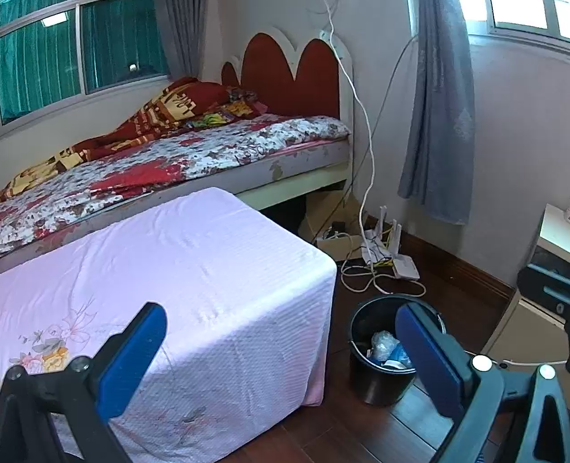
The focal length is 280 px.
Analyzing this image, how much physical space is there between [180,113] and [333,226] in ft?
3.712

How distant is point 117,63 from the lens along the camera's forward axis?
1632 millimetres

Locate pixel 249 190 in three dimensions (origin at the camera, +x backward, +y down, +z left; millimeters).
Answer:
(-1021, -156, 134)

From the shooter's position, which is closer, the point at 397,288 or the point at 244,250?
the point at 244,250

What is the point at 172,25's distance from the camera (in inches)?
62.93

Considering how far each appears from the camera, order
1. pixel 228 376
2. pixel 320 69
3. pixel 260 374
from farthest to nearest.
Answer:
1. pixel 320 69
2. pixel 260 374
3. pixel 228 376

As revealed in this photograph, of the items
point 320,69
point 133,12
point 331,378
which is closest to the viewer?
point 331,378

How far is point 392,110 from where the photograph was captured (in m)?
1.044

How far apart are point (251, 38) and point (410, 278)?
1765 mm

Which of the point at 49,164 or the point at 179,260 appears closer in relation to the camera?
the point at 179,260

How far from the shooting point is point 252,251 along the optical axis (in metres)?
0.538

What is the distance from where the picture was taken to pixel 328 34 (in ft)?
3.486

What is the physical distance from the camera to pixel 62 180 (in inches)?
37.37

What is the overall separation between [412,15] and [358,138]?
2.167 ft

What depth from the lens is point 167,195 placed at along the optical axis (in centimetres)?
82.6

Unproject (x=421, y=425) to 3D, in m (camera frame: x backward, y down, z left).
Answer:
(-0.536, 0.527, -0.373)

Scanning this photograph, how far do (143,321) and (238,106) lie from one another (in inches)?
68.90

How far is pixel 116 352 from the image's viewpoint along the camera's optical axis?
7.5 cm

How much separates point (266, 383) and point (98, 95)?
89.14 inches

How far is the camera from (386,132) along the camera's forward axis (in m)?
1.117

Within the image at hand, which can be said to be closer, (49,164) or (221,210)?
(221,210)

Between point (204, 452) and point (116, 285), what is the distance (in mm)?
430

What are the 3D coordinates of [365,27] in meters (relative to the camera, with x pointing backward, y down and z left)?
(-0.941, -0.909, -0.365)
